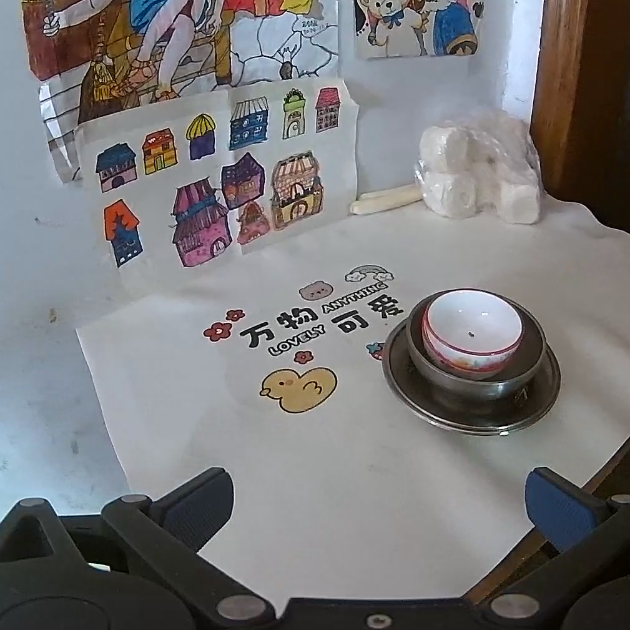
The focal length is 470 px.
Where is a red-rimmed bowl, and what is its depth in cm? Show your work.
Position in the image: (472, 331)
Edges: (425, 312), (515, 353)
Apparent size = √((515 − 425)² + (353 − 312)²) = 99 px
Real size ≈ 9.0 cm
Distance from the camera = focal length × real size / apparent size = 470 × 9.0 / 99 = 42.7 cm
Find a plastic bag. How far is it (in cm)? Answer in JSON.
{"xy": [479, 162], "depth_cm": 66.4}
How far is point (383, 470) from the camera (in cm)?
38.7
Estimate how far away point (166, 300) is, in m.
0.550
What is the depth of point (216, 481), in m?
0.130
